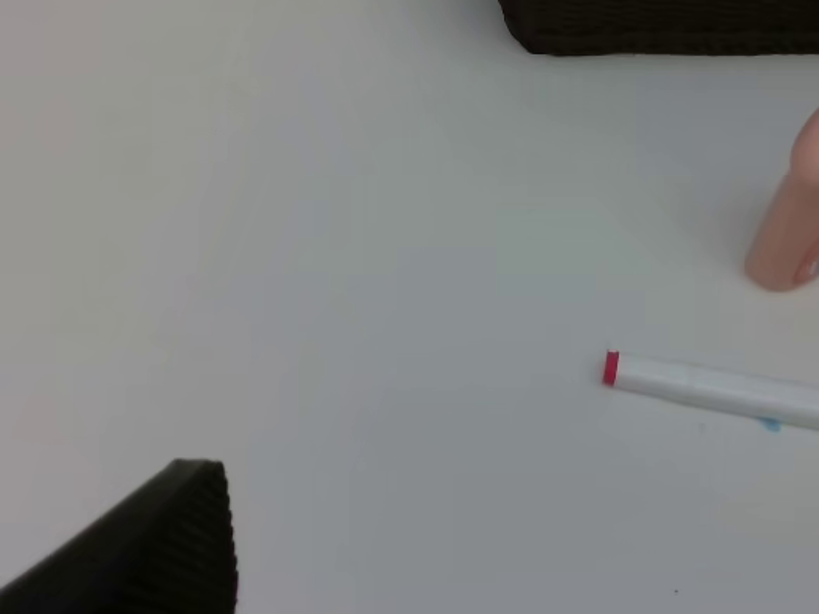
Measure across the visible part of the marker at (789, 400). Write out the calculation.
Real size ≈ 1.8 cm
Opposite edges: (785, 424), (792, 383)
Size in pixels = √((792 - 785)² + (424 - 383)²) = 42 px
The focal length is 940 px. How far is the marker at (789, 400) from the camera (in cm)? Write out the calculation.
Distance from the camera = focal length · real size / size in pixels = 940 · 1.8 / 42 = 40.3 cm
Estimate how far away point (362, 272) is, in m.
0.444
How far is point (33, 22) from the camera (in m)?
0.526
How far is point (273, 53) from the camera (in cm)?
52.3
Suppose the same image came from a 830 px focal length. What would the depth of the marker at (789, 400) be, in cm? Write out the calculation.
Distance from the camera = focal length · real size / size in pixels = 830 · 1.8 / 42 = 35.6 cm
